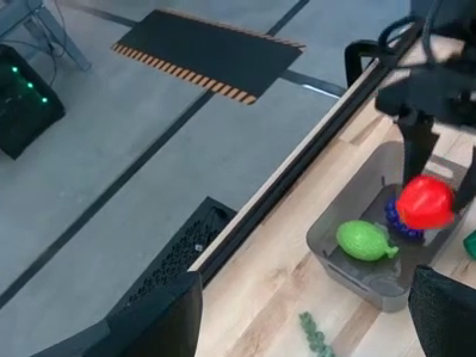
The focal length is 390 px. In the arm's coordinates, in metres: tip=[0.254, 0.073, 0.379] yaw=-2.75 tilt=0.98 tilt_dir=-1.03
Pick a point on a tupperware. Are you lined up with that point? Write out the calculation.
Tupperware: pixel (360, 265)
Spot straight below the gripper: below the image
Error right in the image ≈ 0.031 m
Error up in the image ≈ 0.204 m
Image right, in the arm's axes = (cos(yaw), sin(yaw)) = (cos(-2.75), sin(-2.75)) = (-0.924, -0.382)
Image up, in the arm's axes = (-sin(yaw), cos(yaw)) = (0.382, -0.924)
Move = error right × image right + error up × image up = 0.031 × (-0.924, -0.382) + 0.204 × (0.382, -0.924) = (0.049, -0.200) m
New position = tip + move = (0.254, 0.073) + (0.049, -0.200) = (0.303, -0.127) m
Length of the move = √(0.049² + (-0.200)²) = 0.206 m
Lined up (within 0.02 m)? 0.206 ≥ 0.02, so no
